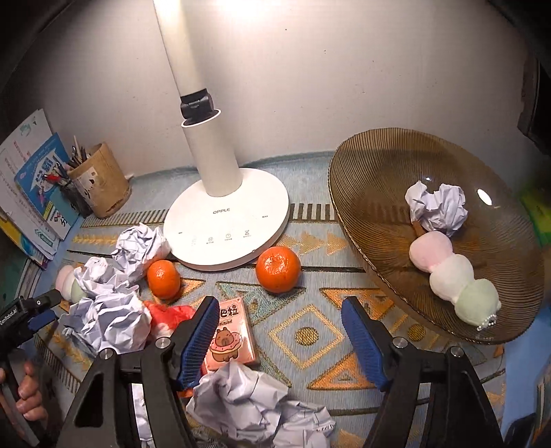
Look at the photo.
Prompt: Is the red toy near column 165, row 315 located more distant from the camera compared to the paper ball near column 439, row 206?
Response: no

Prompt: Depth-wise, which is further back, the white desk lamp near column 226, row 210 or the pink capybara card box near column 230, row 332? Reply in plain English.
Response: Comparing the white desk lamp near column 226, row 210 with the pink capybara card box near column 230, row 332, the object at greater depth is the white desk lamp.

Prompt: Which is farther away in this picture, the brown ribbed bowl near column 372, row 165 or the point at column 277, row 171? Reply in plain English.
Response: For the brown ribbed bowl near column 372, row 165 versus the point at column 277, row 171, the deeper object is the point at column 277, row 171.

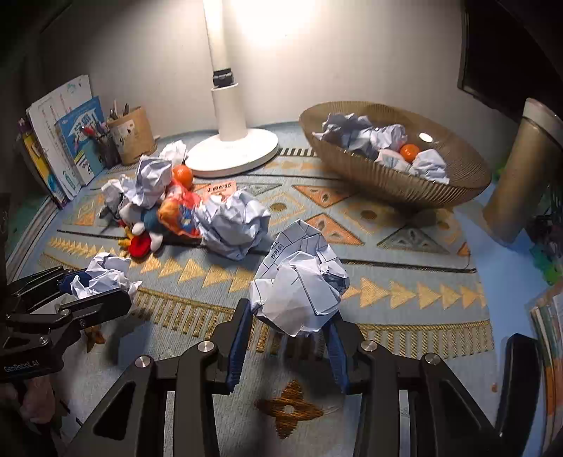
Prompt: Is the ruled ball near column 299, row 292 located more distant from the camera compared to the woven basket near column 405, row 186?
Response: no

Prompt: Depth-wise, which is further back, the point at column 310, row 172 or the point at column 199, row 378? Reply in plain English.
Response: Comparing the point at column 310, row 172 with the point at column 199, row 378, the object at greater depth is the point at column 310, row 172.

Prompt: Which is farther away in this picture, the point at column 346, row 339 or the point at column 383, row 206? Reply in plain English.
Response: For the point at column 346, row 339 versus the point at column 383, row 206, the deeper object is the point at column 383, row 206.

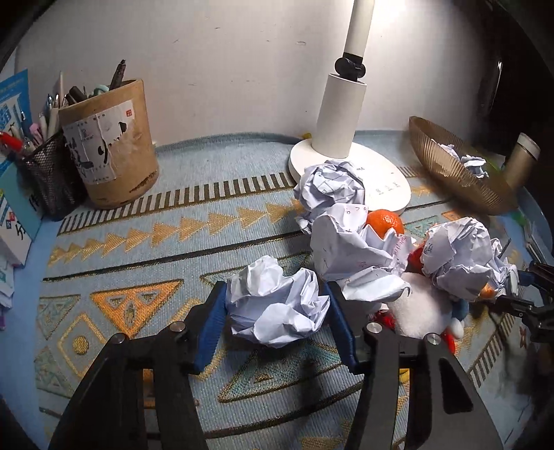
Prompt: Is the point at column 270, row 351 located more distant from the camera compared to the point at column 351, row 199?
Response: no

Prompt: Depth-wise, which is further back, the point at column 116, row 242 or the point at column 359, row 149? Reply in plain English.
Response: Comparing the point at column 116, row 242 with the point at column 359, row 149, the object at greater depth is the point at column 359, row 149.

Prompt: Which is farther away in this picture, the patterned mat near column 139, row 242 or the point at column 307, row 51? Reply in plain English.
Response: For the patterned mat near column 139, row 242 versus the point at column 307, row 51, the deeper object is the point at column 307, row 51.

